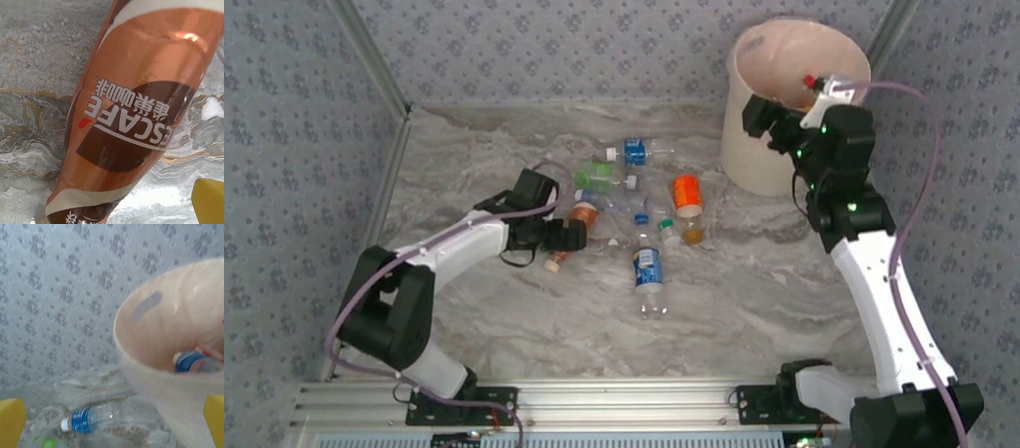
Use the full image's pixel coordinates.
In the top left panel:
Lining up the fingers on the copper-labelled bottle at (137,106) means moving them 20 mm right and 37 mm up.
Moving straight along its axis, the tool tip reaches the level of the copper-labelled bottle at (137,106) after 10 mm.
